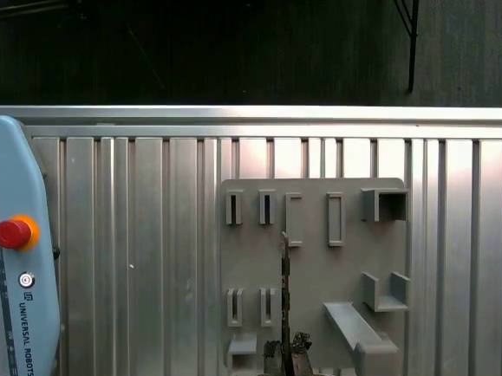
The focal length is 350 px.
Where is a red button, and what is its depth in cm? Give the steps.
Pixel: (13, 233)
Endpoints: (13, 219), (13, 249)
Apparent size = 249 − 219 = 30 px
True size ≈ 2.9 cm
Depth = focal length × true size ÷ apparent size = 350 × 2.9 ÷ 30 = 33.8 cm
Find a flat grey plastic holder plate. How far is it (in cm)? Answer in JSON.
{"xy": [311, 276], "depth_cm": 38.7}
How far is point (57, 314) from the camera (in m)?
0.361
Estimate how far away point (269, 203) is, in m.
0.377
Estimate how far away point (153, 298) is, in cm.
39.4
